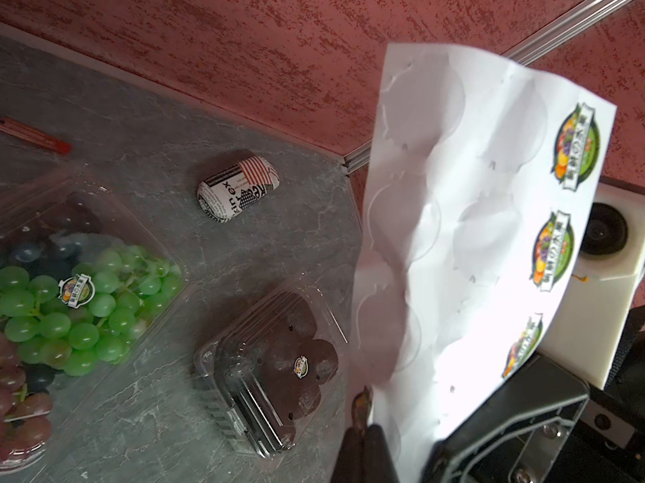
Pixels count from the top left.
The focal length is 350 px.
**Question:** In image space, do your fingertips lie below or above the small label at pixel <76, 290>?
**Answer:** Below.

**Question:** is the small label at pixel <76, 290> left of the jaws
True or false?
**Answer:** True.

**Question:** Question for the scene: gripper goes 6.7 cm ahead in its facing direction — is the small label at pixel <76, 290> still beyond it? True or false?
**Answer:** True.

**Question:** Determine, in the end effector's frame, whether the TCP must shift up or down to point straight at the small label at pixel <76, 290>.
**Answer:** Down.

